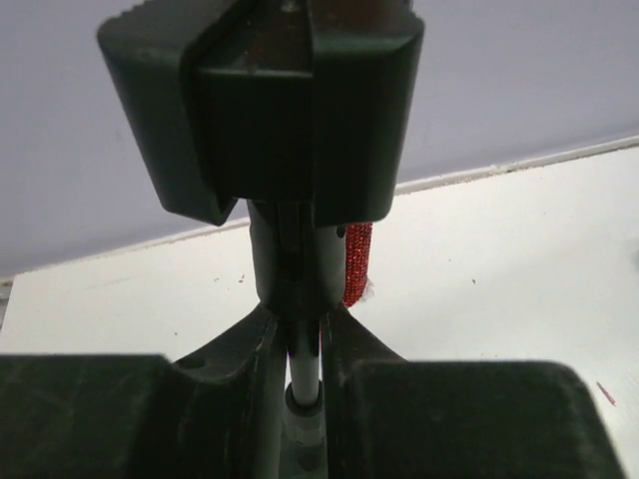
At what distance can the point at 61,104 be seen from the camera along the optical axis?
300mm

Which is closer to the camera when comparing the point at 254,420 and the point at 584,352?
the point at 254,420

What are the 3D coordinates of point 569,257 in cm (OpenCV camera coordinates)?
(25.8, 1.4, 40.4)

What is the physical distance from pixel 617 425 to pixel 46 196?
1.715ft

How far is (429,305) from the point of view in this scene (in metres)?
0.370

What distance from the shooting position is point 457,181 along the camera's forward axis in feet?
1.575

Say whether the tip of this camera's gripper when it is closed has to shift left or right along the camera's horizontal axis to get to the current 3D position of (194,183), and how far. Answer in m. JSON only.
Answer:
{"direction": "left", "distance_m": 0.016}

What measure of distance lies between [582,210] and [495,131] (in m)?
0.134

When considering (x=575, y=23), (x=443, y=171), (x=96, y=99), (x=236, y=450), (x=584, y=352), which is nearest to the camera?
(x=236, y=450)

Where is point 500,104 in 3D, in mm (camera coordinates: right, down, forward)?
(198, -156, 431)

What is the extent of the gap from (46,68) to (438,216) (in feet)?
1.249

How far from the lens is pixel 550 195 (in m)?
0.461

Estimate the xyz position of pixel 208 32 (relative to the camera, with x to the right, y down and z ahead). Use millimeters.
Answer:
(-18, -33, 60)

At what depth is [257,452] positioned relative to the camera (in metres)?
0.074

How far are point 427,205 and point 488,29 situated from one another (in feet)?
0.600

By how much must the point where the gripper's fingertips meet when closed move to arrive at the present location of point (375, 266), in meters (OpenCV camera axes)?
(0.061, 0.004, 0.250)

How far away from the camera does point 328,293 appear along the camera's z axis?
10.7cm

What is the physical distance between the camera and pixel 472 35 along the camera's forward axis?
1.168ft

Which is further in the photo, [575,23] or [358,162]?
[575,23]

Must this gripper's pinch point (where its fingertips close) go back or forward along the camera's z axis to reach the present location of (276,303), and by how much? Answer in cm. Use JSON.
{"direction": "back", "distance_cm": 4.2}

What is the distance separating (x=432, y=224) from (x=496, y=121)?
144 millimetres

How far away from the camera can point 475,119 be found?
1.435ft

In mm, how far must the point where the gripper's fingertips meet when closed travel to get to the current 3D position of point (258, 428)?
76

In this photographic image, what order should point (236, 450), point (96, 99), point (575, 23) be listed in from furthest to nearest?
point (575, 23)
point (96, 99)
point (236, 450)

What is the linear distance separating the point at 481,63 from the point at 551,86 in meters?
0.111

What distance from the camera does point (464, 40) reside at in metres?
0.357

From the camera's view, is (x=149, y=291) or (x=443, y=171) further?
(x=443, y=171)
